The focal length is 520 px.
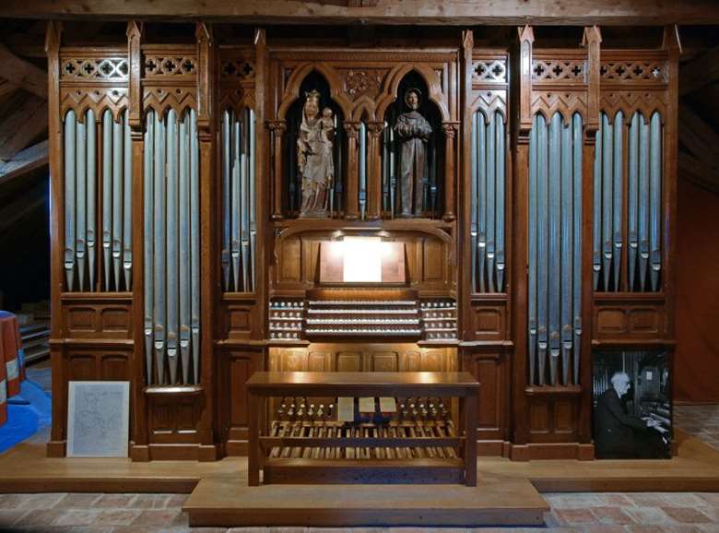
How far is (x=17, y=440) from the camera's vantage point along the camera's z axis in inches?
229

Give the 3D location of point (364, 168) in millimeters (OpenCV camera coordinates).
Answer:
(54, -1049, 5570)

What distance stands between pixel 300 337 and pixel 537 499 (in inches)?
104

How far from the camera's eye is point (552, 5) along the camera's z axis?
5109mm

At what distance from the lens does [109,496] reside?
478cm

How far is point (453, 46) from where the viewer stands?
564 cm

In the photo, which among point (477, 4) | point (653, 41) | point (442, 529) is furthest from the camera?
point (653, 41)

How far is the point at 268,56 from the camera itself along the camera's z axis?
5.44 m

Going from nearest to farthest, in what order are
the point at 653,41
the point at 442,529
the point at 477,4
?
the point at 442,529, the point at 477,4, the point at 653,41

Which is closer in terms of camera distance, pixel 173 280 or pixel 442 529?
pixel 442 529

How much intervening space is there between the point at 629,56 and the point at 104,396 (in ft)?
21.0

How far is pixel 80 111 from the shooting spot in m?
5.29

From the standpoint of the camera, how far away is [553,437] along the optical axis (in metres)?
5.38

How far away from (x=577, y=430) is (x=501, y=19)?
4223 millimetres

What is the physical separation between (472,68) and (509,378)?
3.22 meters

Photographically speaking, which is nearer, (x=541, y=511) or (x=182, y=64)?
(x=541, y=511)

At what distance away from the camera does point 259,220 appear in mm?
5348

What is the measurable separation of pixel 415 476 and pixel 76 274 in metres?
3.90

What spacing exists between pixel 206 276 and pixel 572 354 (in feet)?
12.6

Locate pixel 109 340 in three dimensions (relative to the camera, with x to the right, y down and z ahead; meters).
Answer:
(-2.56, 0.76, 5.34)

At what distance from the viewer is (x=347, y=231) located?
18.6 feet

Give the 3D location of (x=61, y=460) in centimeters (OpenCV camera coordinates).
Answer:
(-297, 193, 518)
